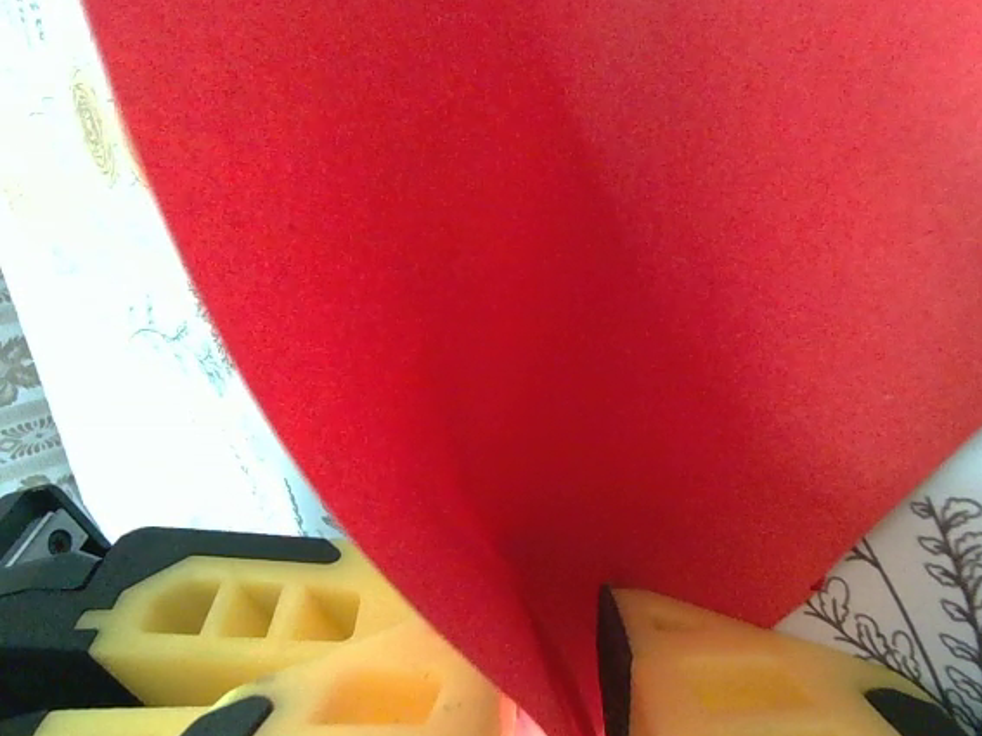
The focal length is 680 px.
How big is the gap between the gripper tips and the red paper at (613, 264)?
0.051 metres
